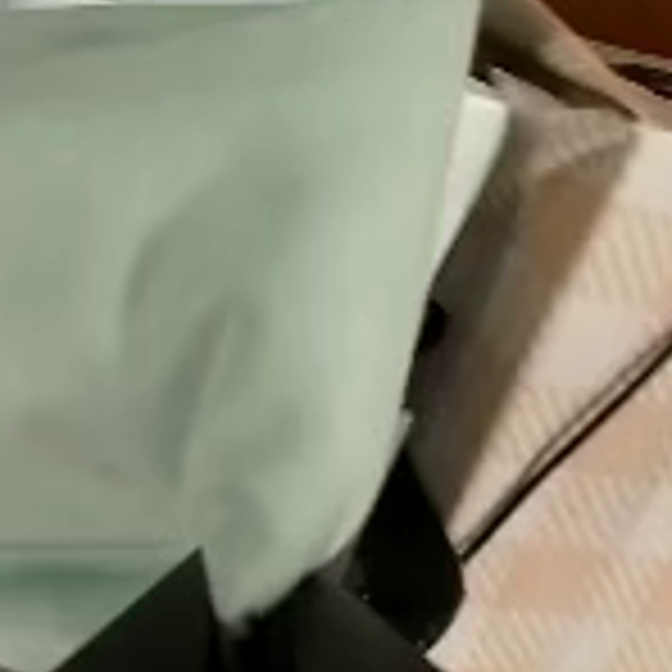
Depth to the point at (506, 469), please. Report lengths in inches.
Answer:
around 15 in
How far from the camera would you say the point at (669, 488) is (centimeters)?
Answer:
around 41 cm
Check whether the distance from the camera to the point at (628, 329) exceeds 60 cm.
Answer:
no
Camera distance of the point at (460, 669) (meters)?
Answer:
around 0.42 m
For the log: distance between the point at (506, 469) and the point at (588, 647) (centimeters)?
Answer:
around 10 cm
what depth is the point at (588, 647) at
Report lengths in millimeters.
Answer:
around 433 mm
